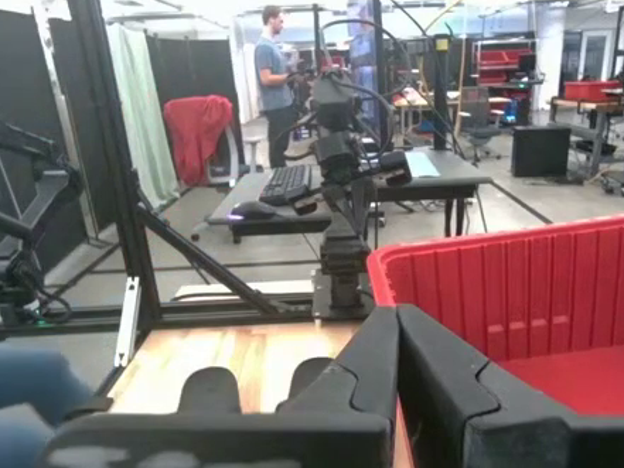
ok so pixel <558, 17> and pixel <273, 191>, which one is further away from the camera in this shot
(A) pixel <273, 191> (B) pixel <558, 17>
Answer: B
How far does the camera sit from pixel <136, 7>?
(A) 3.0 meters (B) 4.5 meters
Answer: B
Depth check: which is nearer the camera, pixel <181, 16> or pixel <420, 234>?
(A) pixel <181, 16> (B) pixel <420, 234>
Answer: B
